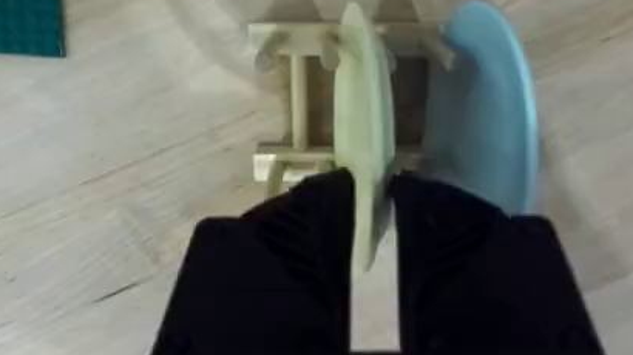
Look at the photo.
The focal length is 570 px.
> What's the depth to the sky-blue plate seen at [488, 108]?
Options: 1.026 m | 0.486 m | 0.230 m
0.230 m
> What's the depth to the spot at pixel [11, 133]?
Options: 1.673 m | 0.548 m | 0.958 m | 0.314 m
0.314 m
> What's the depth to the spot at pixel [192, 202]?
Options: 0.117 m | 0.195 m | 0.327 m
0.327 m
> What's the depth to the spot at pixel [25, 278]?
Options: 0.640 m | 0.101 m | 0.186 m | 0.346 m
0.346 m
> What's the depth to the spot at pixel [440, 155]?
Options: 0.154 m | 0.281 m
0.281 m
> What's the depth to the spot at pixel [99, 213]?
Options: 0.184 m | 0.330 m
0.330 m
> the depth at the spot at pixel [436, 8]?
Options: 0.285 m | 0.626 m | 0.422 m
0.285 m
